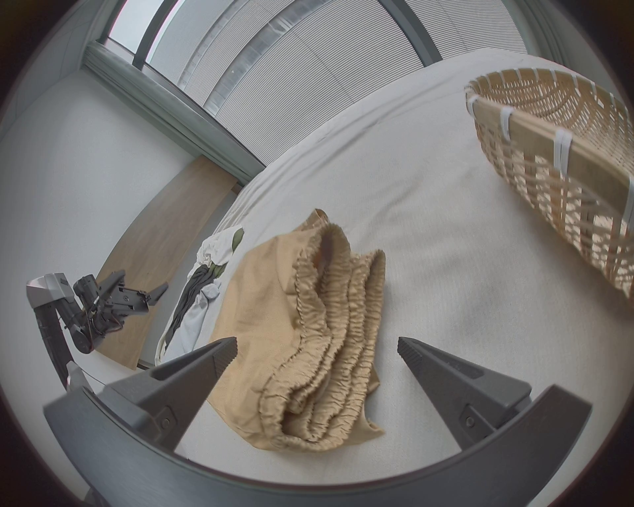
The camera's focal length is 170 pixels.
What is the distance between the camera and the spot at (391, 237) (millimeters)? The camera is 153mm from the spot at (391, 237).
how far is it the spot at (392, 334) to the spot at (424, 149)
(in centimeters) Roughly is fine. I get 23cm.
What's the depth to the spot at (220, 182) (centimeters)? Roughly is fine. I'd say 119cm.
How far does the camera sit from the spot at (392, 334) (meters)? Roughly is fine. Depth: 0.11m.
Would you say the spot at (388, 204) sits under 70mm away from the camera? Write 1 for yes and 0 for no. 0
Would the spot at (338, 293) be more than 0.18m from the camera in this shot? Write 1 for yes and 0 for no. 0
